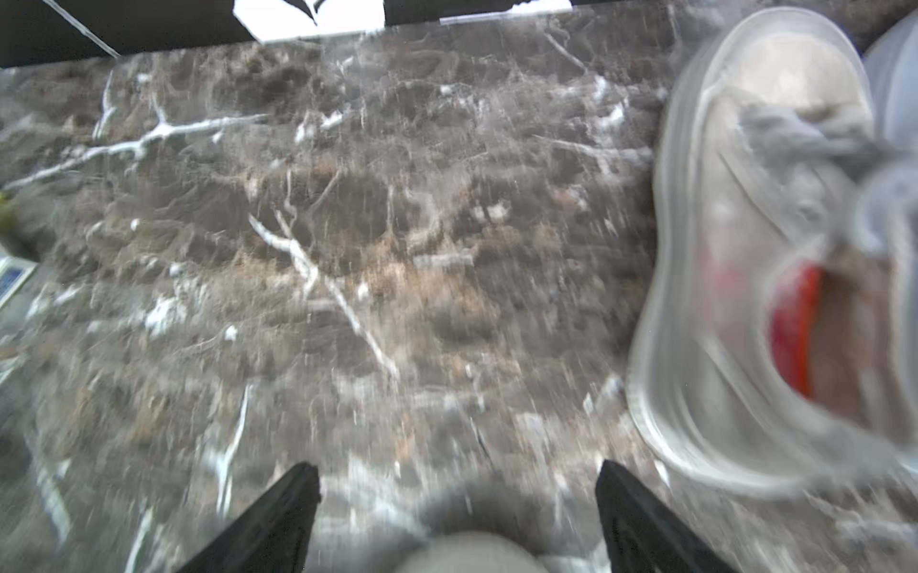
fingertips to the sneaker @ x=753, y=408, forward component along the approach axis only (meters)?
0.028
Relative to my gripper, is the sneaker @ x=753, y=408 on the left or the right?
right
